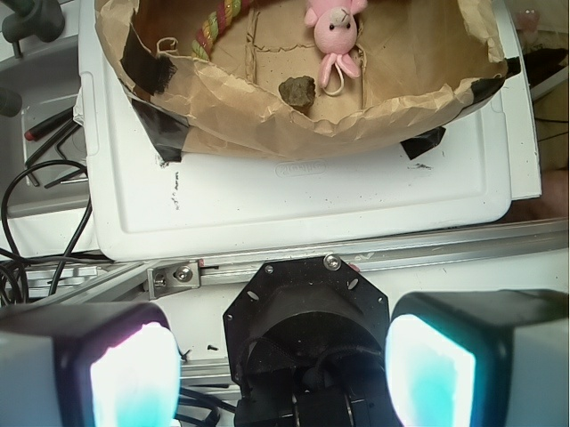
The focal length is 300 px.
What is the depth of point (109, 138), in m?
0.286
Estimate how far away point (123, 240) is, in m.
0.287
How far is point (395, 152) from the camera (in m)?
0.279
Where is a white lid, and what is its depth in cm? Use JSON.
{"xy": [294, 197], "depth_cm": 28.2}
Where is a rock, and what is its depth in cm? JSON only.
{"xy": [296, 92], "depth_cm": 26.6}
